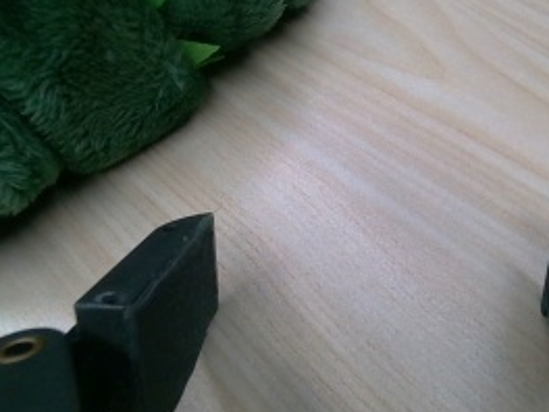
**What's the distance to the plush at column 23, row 73 from the camera position, in centimetres? Reply in plain English.**
The depth is 10.1 cm.

**Which object has the greater depth, point column 167, row 281 or point column 98, row 250? Reply in plain English.**
Point column 98, row 250.

**What is the range offset of point column 506, row 123 behind point column 173, row 361, in centimetres? Reply in plain English.**
About 5.0 cm further away.

